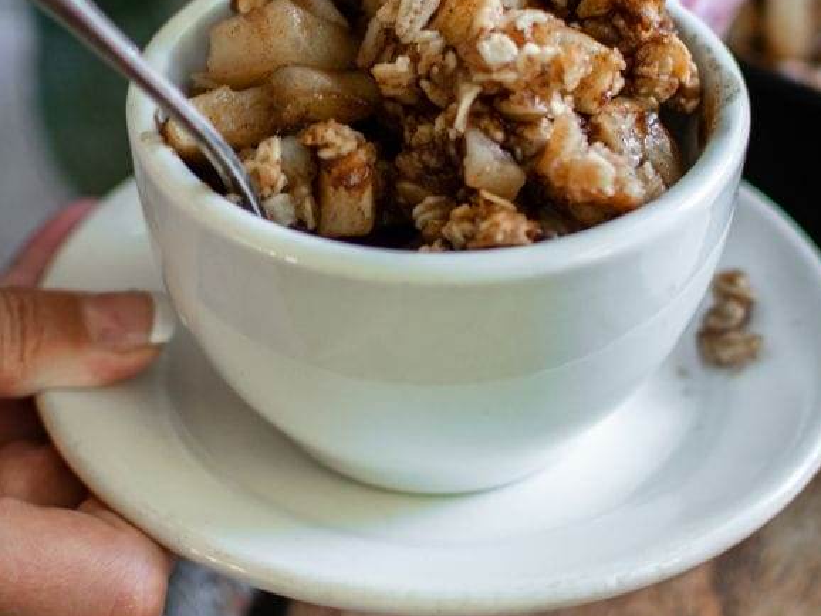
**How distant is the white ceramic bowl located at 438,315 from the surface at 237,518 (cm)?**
approx 6 centimetres

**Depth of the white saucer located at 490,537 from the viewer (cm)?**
I'd say 42 centimetres.

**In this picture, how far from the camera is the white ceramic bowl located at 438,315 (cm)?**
38 centimetres, roughly.

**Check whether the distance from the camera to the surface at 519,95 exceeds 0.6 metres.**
No.

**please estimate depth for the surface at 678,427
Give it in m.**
The surface at 678,427 sits about 0.45 metres away.

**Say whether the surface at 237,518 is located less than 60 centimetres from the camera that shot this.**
Yes.

